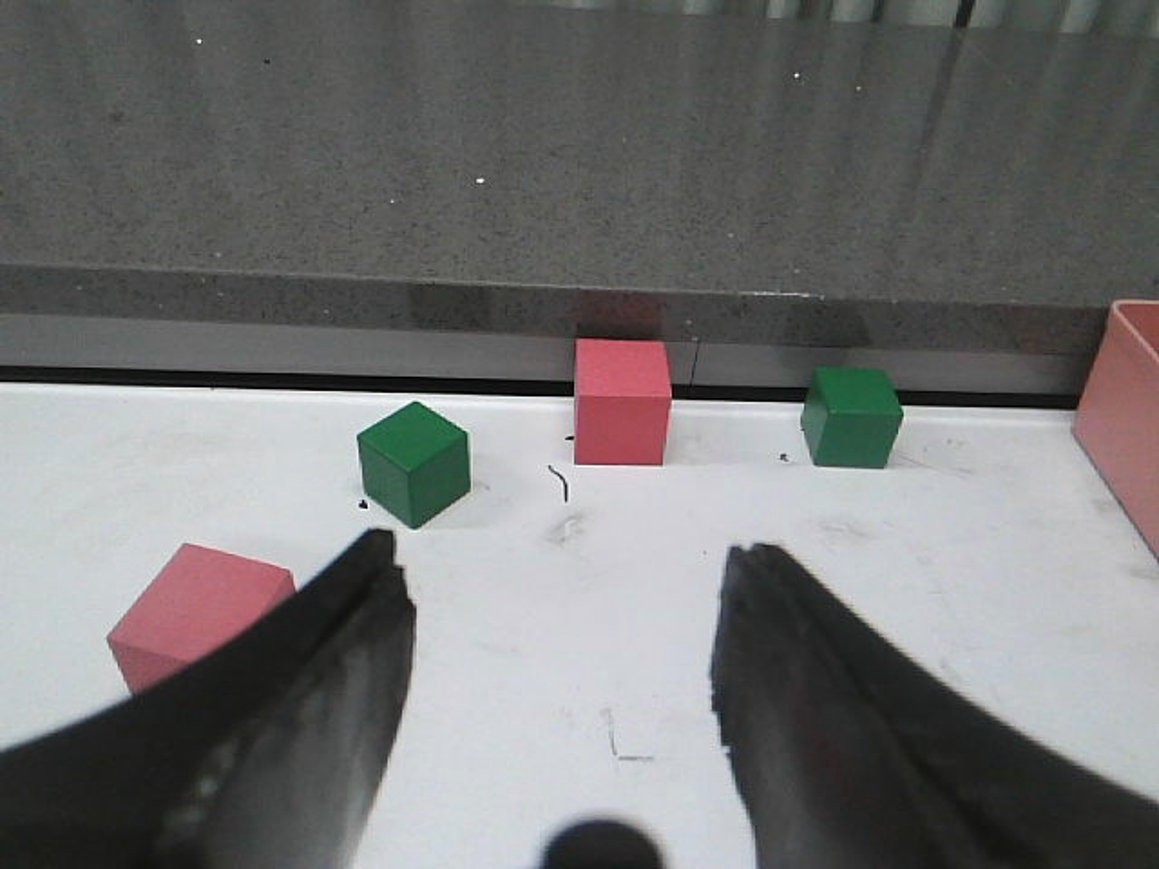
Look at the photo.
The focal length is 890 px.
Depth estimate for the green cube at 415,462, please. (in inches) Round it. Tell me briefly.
The depth of the green cube at 415,462 is 20 inches.
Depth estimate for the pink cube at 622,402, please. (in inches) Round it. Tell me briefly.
The depth of the pink cube at 622,402 is 22 inches.
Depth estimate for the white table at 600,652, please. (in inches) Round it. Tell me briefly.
The depth of the white table at 600,652 is 19 inches.
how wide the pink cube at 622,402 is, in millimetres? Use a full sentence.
The real width of the pink cube at 622,402 is roughly 60 millimetres.
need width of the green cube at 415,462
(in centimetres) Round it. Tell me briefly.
Measured across, the green cube at 415,462 comes to 7 centimetres.
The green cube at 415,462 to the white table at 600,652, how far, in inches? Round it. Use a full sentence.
The actual distance between the green cube at 415,462 and the white table at 600,652 is close to 6 inches.
